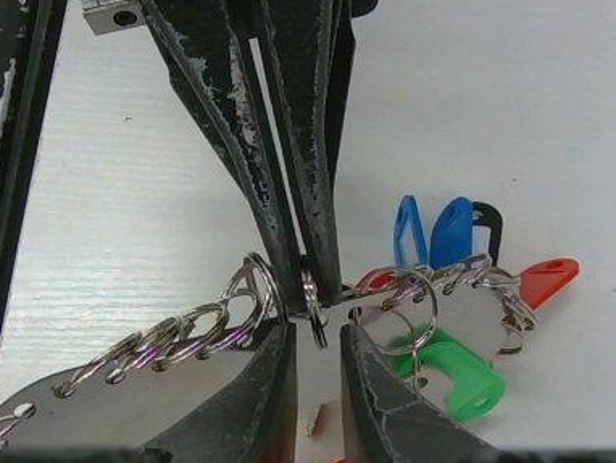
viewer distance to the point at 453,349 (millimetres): 175
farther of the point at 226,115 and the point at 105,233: point at 105,233
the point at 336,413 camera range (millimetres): 213
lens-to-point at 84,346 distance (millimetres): 219
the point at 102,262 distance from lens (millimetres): 232
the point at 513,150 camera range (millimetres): 262
